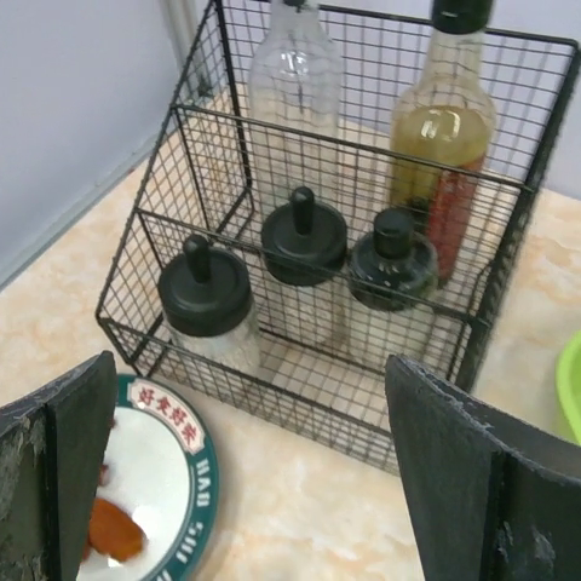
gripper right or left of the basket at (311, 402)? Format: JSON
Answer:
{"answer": "left"}
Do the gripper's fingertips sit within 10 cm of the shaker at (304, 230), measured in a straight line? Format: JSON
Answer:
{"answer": false}
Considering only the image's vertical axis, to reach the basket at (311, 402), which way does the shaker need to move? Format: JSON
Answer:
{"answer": "down"}
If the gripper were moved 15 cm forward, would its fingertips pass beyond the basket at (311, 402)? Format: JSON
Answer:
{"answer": true}
